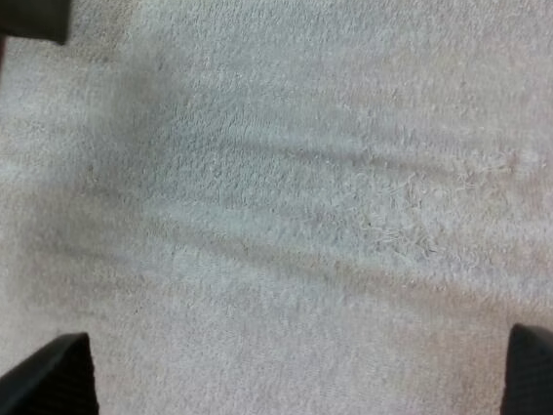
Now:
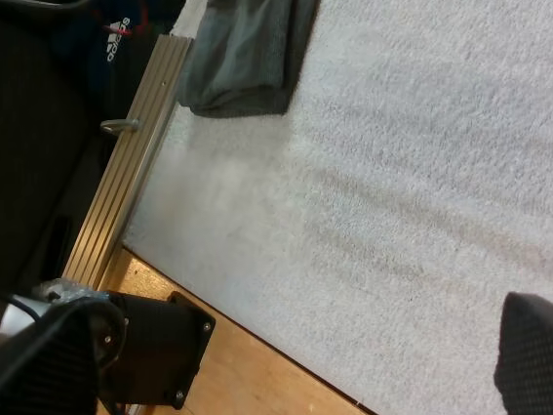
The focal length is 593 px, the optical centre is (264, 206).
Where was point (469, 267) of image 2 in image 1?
[185, 267]
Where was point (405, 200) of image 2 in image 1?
[119, 213]
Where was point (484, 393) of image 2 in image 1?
[211, 386]
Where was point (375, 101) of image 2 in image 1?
[78, 116]
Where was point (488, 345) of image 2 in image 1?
[209, 339]
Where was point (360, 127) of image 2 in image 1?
[67, 144]
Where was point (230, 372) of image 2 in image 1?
out of view
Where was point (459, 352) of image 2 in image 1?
[186, 353]
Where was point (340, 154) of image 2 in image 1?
[50, 175]
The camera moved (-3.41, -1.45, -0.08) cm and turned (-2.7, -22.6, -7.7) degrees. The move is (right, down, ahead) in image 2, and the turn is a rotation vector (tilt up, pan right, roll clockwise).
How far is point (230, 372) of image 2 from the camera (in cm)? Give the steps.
Match in image 1: out of view, so can't triangulate
Depth by eye ≈ 53.7 cm
